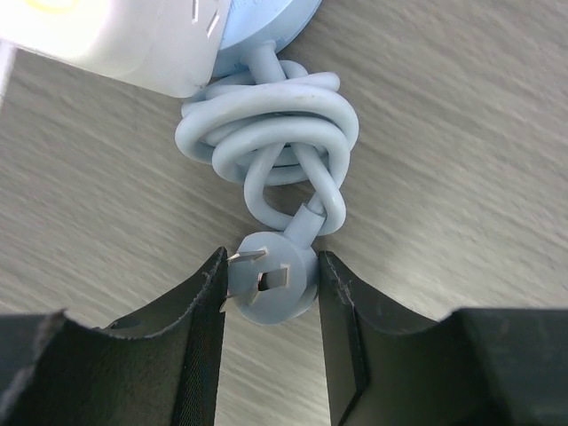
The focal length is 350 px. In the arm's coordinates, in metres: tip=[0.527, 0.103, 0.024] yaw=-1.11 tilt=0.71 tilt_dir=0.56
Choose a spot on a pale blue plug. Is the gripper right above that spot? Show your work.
Pale blue plug: pixel (277, 288)
Spot straight below the gripper: (277, 257)
Offset right in the image ≈ 0.003 m
Offset up in the image ≈ -0.006 m
Image right, in the arm's axes = (cos(yaw), sin(yaw)) = (cos(-1.11), sin(-1.11)) = (0.445, -0.896)
Image up, in the arm's axes = (-sin(yaw), cos(yaw)) = (0.896, 0.445)
Move = offset right × image right + offset up × image up = 0.003 × (0.445, -0.896) + (-0.006) × (0.896, 0.445) = (-0.004, -0.005) m
Goal = tip + move = (0.527, 0.103) + (-0.004, -0.005) = (0.523, 0.098) m
Length of the move = √((-0.004)² + (-0.005)²) = 0.006 m
Lined up (within 0.02 m)? 0.006 < 0.02, so yes
